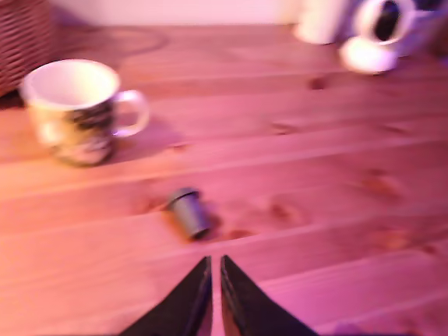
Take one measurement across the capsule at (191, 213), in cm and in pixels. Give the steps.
Actual size ~ 2.7 cm
Edge pixels: (178, 222), (203, 205)
Size in the image = sqrt((203 - 178)**2 + (222 - 205)**2) = 30 px
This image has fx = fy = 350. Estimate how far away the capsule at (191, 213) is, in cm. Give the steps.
Depth = focal length * actual size / size in the image = 350 * 2.7 / 30 = 31.5 cm
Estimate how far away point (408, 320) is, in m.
0.293
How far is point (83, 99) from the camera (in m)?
0.369
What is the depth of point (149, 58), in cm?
53.0
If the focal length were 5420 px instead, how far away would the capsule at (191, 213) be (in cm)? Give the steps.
Depth = focal length * actual size / size in the image = 5420 * 2.7 / 30 = 487.8 cm
